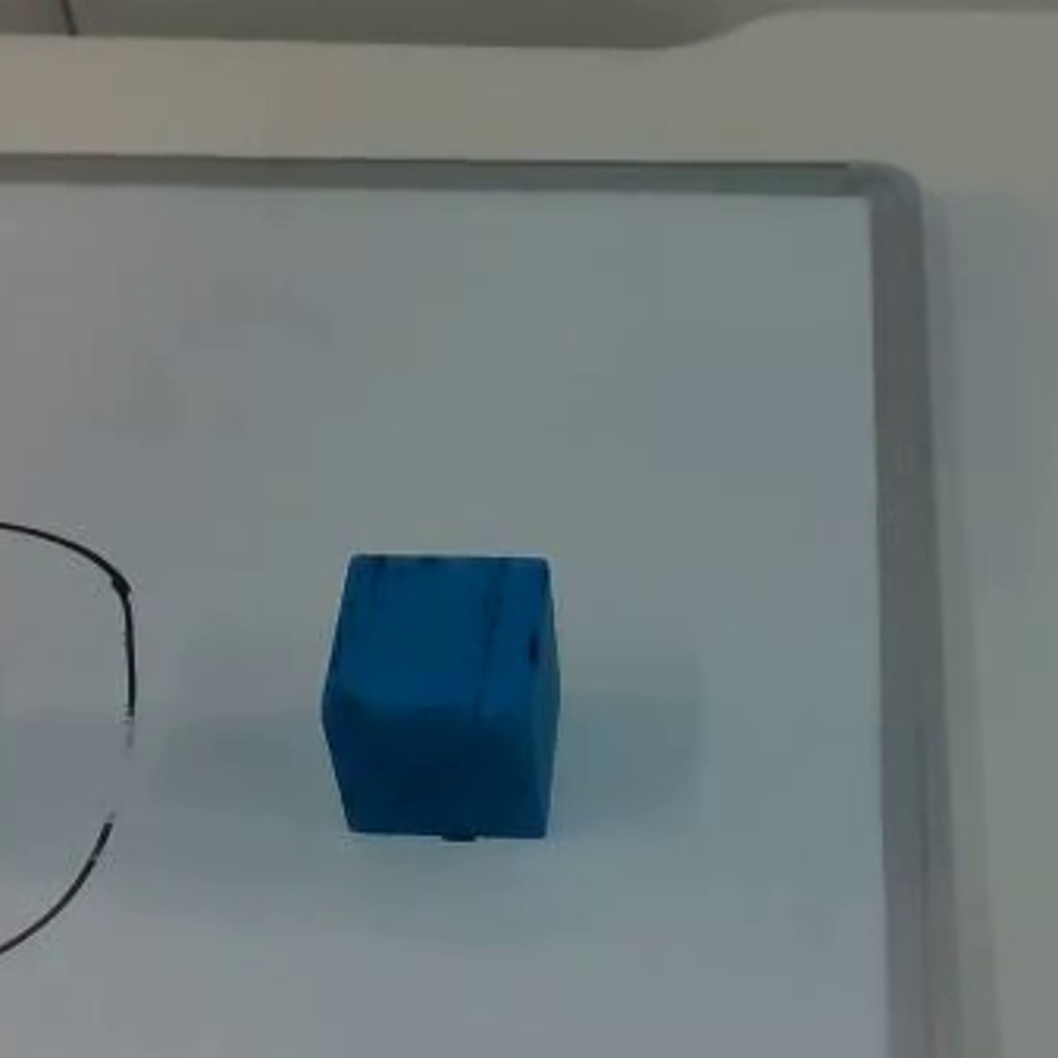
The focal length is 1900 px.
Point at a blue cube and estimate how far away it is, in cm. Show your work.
Pixel: (446, 665)
Edge pixels: (438, 834), (444, 558)
Span in pixels = √((444 − 438)² + (834 − 558)²) = 276 px
Physical span ≈ 6.7 cm
Depth = focal length × physical span ÷ span in pixels = 1900 × 6.7 ÷ 276 = 46.1 cm
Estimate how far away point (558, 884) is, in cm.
45.9
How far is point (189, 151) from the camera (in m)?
0.673
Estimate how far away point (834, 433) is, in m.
0.557
